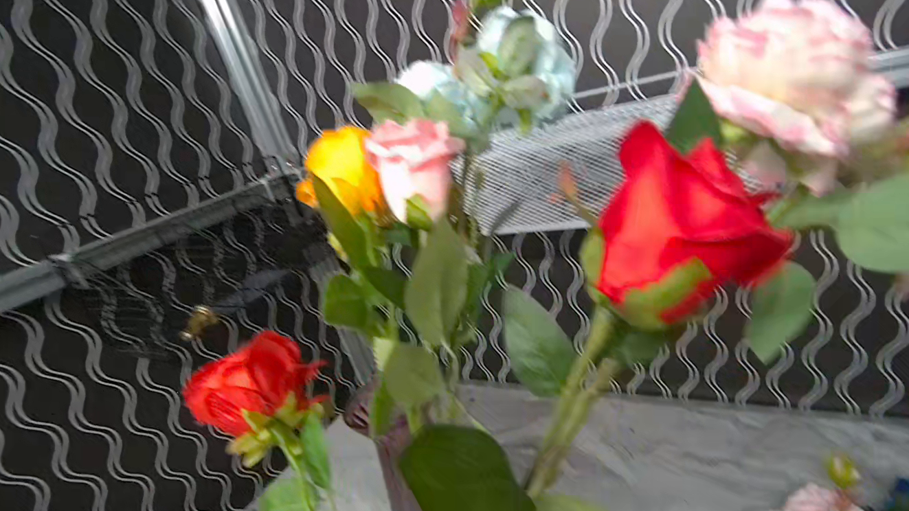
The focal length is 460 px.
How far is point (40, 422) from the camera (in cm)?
55.3
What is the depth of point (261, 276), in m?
0.73
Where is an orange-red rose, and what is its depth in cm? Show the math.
Location: (262, 374)
Edges: (236, 352), (272, 413)
Size in pixels = sqrt((272 - 236)^2 + (413 - 352)^2) = 71 px
Physical size: about 4.3 cm
Distance from the camera = focal length * physical size / size in pixels = 460 * 4.3 / 71 = 27.9 cm
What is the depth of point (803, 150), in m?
0.17
